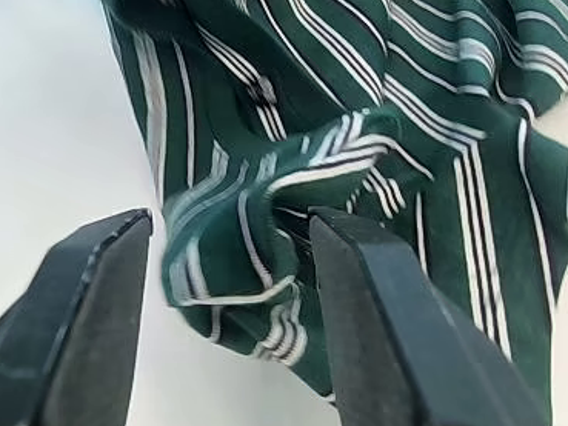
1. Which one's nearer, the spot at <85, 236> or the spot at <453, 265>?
the spot at <85, 236>
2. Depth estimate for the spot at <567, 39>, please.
223 mm
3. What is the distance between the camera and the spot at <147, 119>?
214 mm
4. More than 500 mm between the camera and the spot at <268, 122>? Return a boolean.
false
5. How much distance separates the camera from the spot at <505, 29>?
230 mm
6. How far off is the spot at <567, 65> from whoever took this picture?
218 mm
